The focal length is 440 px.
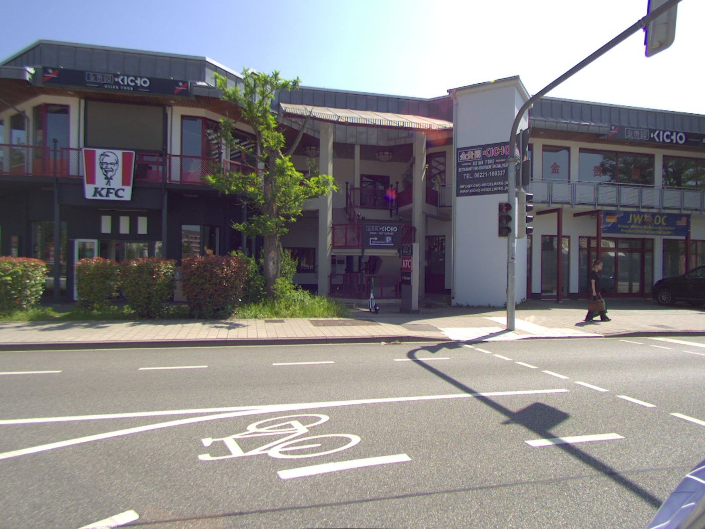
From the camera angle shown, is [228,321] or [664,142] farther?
[664,142]

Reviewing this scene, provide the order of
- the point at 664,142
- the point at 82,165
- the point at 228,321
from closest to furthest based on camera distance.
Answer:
1. the point at 228,321
2. the point at 82,165
3. the point at 664,142

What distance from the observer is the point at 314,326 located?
1013 cm

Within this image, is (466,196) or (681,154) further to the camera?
(681,154)

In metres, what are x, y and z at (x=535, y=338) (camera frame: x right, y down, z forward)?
(4.06, 1.58, 9.73)

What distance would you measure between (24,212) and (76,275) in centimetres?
722

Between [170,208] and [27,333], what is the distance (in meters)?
8.14

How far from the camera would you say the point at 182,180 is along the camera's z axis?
16.3 m

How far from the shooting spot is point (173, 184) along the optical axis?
14.6 meters

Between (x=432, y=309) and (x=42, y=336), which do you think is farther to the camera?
(x=432, y=309)

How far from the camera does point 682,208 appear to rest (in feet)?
64.0

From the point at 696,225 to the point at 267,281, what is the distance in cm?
2158

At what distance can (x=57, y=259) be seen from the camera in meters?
14.0

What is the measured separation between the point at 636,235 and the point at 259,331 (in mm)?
19477

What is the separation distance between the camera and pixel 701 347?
891 cm

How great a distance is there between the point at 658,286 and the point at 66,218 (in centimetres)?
2340

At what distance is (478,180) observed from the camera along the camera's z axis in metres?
15.8

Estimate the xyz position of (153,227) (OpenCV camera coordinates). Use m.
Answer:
(-7.28, -1.30, 15.97)

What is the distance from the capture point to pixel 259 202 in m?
12.8

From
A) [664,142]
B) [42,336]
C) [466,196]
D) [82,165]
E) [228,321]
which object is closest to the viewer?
[42,336]

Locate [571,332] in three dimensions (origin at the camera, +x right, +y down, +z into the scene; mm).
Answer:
(5302, 1574, 10671)

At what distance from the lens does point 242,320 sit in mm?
10837

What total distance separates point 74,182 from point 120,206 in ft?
4.80
